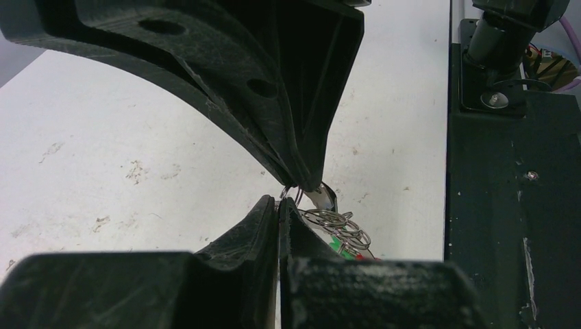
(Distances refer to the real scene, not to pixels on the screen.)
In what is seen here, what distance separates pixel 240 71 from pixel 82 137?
435mm

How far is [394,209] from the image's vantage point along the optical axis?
0.30 m

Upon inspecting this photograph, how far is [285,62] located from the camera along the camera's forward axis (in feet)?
0.31

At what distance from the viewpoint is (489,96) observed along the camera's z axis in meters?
0.36

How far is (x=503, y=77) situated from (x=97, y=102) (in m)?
0.57

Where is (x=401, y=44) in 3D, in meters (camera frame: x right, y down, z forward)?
(0.172, -0.187, 0.448)

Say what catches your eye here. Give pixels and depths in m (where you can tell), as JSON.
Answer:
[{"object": "base plate", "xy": [514, 206], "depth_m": 0.285}, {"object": "silvery coiled keyring", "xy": [335, 225]}]

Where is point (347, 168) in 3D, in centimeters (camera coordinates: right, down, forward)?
(6.6, 0.0, 33.2)

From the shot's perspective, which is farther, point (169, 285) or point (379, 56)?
point (379, 56)

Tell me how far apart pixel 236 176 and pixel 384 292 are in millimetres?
319

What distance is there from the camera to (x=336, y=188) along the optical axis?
318 millimetres

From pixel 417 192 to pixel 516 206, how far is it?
9.1cm

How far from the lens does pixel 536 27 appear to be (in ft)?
1.00

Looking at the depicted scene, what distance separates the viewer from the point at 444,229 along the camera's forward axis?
11.07 inches

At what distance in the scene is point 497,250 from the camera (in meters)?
0.26

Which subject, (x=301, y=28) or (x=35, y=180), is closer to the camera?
(x=301, y=28)

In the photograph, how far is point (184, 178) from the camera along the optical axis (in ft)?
1.14

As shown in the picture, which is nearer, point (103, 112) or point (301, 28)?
point (301, 28)
